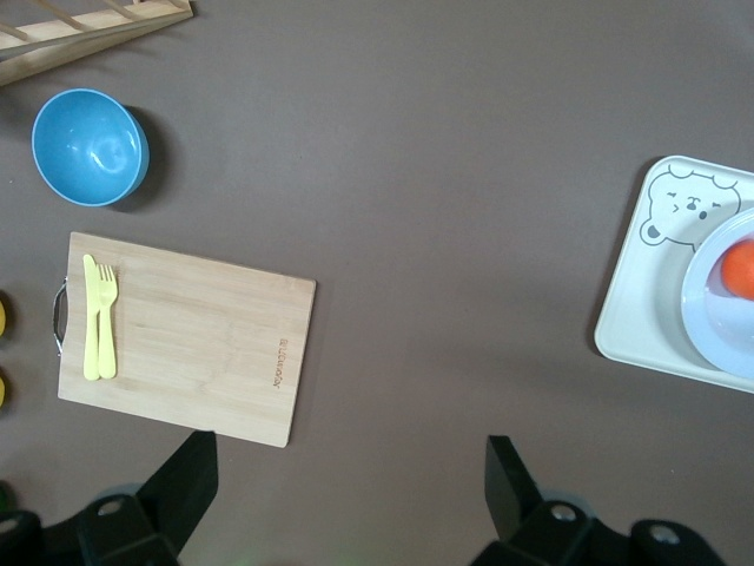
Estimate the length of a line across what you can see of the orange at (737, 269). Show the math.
Physical span ≈ 6.4 cm
Edge pixels: (737, 243), (737, 295)
Apparent span = 295 − 243 = 52 px
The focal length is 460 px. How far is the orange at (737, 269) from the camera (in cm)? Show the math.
Distance from the camera = focal length × physical span ÷ apparent span = 460 × 6.4 ÷ 52 = 56.6 cm
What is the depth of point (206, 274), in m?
0.599
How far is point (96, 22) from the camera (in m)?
0.530
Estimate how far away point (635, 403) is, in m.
0.615
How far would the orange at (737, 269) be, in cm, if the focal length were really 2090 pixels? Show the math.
Distance from the camera = focal length × physical span ÷ apparent span = 2090 × 6.4 ÷ 52 = 257.2 cm
